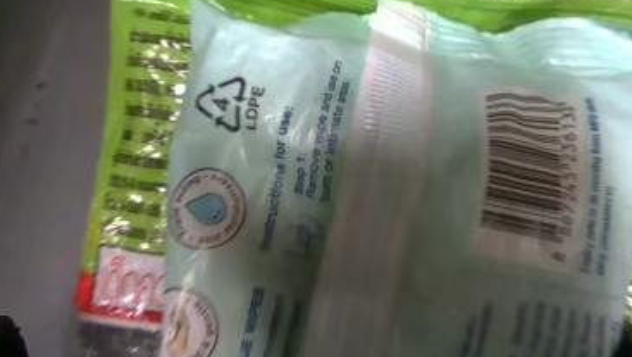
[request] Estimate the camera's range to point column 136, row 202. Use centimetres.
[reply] Around 11.9 centimetres.
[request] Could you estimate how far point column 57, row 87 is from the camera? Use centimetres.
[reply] About 12.2 centimetres from the camera.
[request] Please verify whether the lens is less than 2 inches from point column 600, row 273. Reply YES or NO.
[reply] NO
